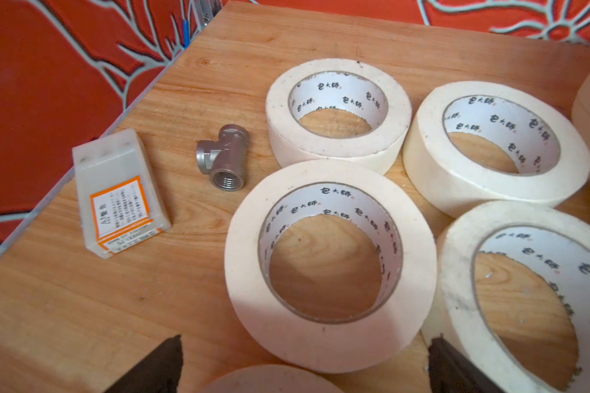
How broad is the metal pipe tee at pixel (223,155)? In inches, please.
~1.5 inches
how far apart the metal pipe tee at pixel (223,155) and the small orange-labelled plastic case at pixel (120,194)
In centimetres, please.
~7.7 centimetres
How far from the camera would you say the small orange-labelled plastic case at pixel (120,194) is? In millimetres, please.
~178 millimetres
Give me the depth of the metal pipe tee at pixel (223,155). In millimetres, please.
~190 millimetres
